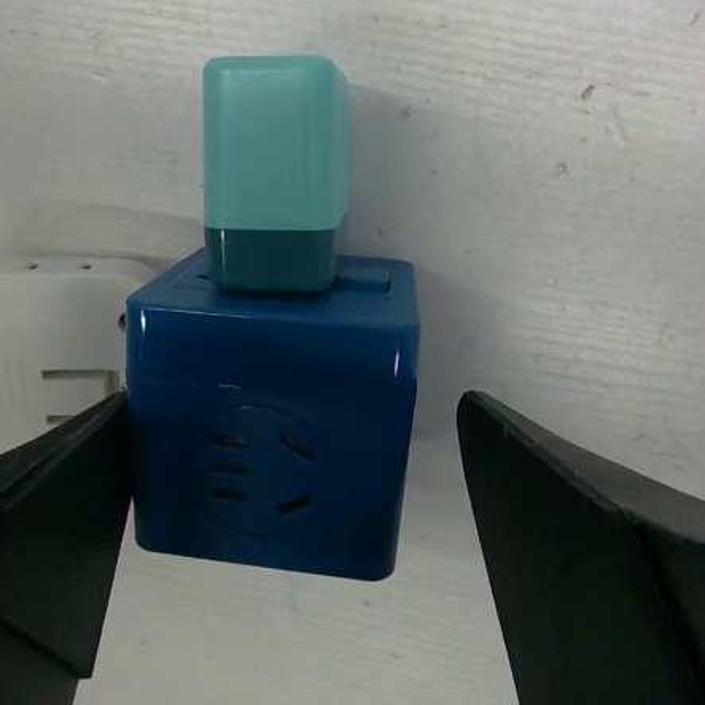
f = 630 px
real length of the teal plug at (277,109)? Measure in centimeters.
4.4 cm

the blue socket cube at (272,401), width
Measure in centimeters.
5.6 cm

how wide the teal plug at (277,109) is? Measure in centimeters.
2.8 cm

